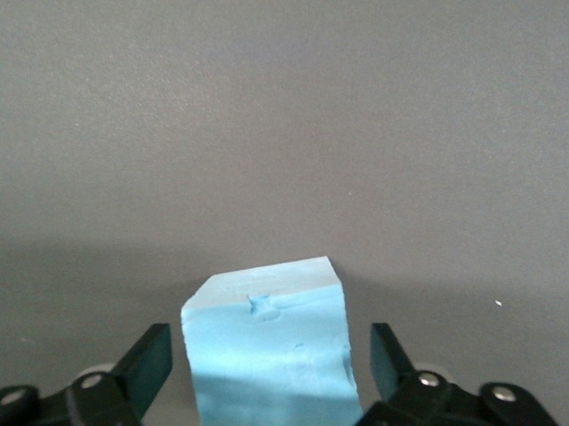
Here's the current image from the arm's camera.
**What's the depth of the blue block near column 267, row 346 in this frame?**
12.4 cm

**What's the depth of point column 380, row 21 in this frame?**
17.5 cm

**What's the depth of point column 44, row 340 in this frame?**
18.6 cm

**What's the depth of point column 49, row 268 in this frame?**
18.4 cm

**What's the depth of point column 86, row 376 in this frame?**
11.0 cm

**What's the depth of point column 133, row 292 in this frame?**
18.4 cm

